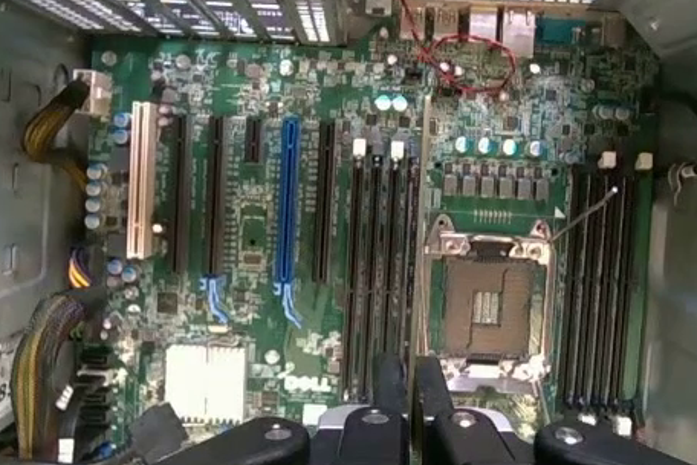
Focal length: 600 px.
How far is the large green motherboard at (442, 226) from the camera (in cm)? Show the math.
Actual span ~ 31.5 cm
Edges: (87, 231), (645, 224)
Span in the image = sqrt((645 - 87)**2 + (231 - 224)**2) = 558 px
Depth = focal length * actual span / span in the image = 600 * 31.5 / 558 = 33.9 cm
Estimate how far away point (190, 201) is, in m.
0.34
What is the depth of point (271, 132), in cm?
33.6
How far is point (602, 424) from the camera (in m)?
0.33
